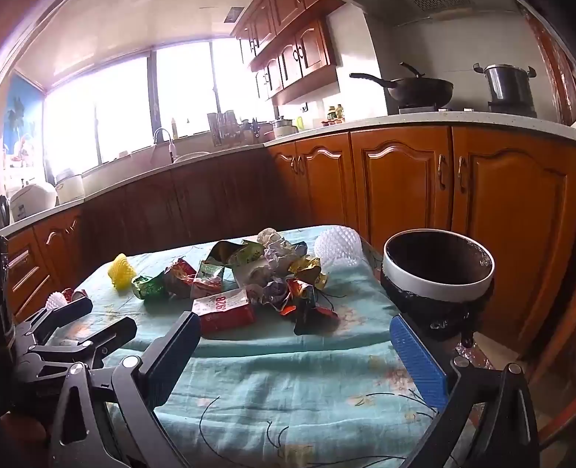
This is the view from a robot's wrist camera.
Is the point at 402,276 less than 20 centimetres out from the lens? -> No.
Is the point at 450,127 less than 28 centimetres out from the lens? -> No.
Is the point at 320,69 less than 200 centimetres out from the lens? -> Yes.
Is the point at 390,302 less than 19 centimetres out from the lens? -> No.
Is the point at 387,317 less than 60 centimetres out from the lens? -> Yes.
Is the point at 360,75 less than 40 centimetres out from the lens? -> No.
